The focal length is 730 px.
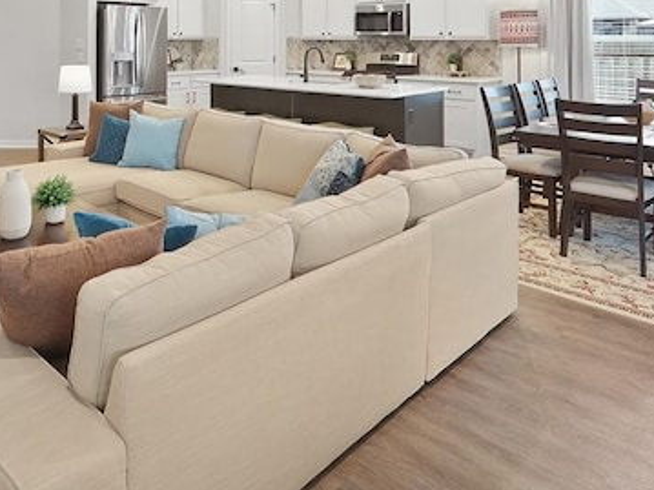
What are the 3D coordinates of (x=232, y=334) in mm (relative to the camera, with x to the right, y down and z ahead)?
(-237, 222, 1790)

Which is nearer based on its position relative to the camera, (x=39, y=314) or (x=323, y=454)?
(x=39, y=314)

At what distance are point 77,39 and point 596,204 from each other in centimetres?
598

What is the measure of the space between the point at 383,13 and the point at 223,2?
2016mm

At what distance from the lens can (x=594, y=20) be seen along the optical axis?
25.0ft

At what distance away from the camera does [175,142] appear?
16.0 ft

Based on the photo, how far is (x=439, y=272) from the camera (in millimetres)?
2902

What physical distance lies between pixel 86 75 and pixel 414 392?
456 cm

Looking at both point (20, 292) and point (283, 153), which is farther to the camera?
point (283, 153)

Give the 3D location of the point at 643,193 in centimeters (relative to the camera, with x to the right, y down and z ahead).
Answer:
(181, -30, 450)

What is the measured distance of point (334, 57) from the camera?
9488mm

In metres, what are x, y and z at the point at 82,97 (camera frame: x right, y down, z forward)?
(-2.88, -1.74, 8.24)

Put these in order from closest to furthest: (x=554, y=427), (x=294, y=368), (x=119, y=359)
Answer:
(x=119, y=359)
(x=294, y=368)
(x=554, y=427)

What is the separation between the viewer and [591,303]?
4014 mm

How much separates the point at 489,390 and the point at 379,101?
3.32 metres

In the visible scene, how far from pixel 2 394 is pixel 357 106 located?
470 cm

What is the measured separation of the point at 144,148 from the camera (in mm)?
4798

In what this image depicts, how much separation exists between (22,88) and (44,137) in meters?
2.56

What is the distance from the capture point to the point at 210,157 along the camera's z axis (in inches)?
187

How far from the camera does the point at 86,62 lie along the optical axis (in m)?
7.94

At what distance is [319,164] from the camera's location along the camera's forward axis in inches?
144

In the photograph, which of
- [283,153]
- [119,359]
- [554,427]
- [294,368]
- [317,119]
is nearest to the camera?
[119,359]

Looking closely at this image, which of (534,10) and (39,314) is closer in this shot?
(39,314)
